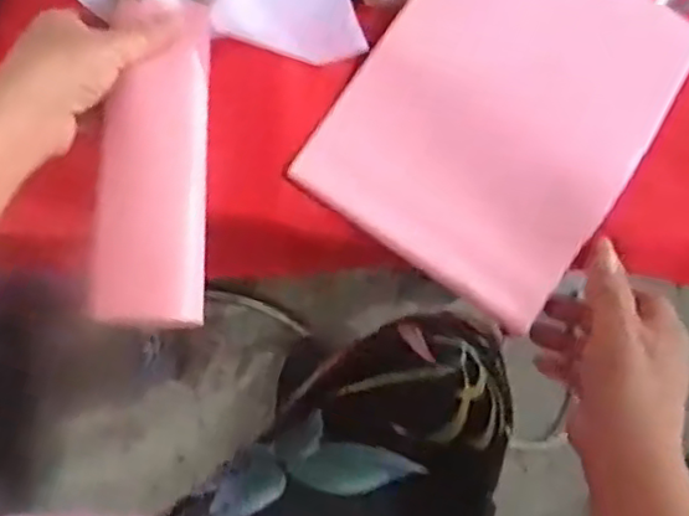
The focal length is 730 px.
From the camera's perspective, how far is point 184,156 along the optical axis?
40.0 cm

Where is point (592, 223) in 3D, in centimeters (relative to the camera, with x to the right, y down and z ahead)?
(14.7, -2.1, 50.9)

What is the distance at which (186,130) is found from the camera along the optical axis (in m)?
0.403

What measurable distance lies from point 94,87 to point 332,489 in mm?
267

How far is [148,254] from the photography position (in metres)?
0.384

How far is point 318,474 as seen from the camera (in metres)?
0.443

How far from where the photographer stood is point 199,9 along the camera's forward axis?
416 millimetres

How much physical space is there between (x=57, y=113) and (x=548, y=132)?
0.326m

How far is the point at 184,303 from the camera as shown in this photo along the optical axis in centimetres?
39.3

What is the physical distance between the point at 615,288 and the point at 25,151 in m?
0.324

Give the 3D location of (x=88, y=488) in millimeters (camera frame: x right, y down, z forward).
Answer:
(-302, 271, 805)

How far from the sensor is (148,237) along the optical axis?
0.384m

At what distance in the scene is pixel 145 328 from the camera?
384 millimetres

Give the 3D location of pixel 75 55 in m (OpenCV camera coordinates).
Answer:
(-0.140, -0.105, 0.354)

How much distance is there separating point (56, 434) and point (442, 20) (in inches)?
25.07

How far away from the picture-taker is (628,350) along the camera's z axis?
427mm
